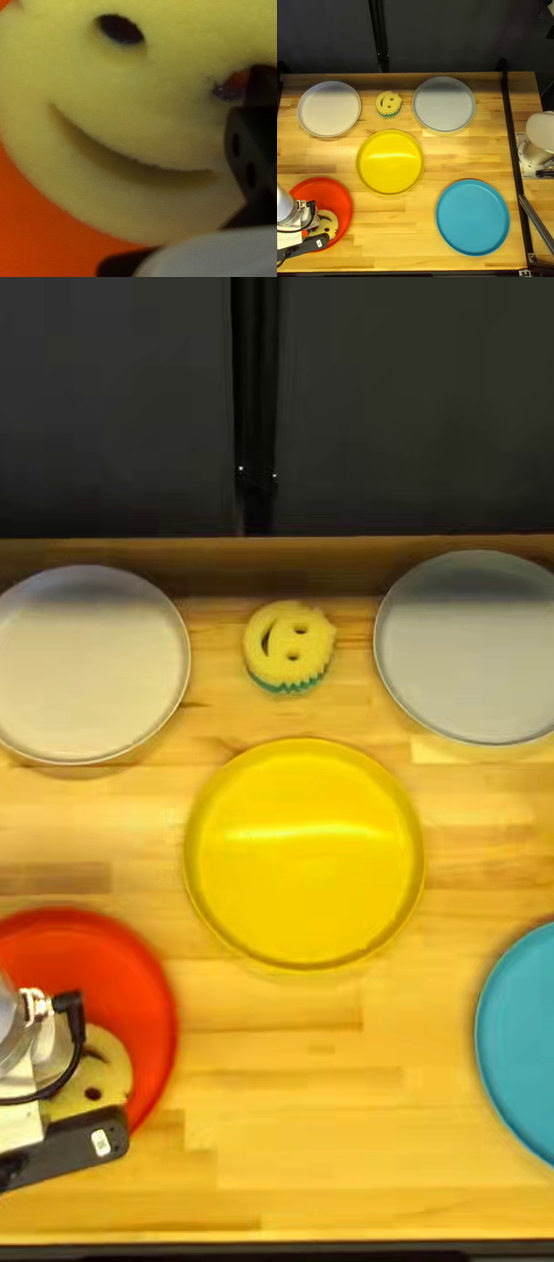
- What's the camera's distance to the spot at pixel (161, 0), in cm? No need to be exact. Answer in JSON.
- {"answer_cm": 14}
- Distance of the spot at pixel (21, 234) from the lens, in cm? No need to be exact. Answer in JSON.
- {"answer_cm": 23}
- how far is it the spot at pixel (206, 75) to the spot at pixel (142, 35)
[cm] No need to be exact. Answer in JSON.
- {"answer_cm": 2}
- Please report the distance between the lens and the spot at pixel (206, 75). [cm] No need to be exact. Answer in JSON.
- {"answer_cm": 15}
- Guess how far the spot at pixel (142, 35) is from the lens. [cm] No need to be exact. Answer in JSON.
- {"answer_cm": 16}
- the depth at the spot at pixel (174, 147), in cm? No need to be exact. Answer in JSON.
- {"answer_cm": 17}
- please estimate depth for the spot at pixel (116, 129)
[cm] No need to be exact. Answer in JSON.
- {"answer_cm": 17}
